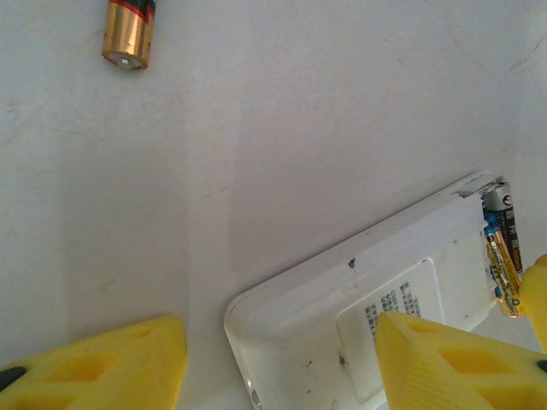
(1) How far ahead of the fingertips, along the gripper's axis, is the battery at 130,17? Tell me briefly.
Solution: Estimated 1.8 cm.
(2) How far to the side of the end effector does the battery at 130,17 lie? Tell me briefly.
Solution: 3.5 cm left.
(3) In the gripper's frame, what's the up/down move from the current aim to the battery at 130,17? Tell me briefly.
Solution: It's 7.8 cm up.
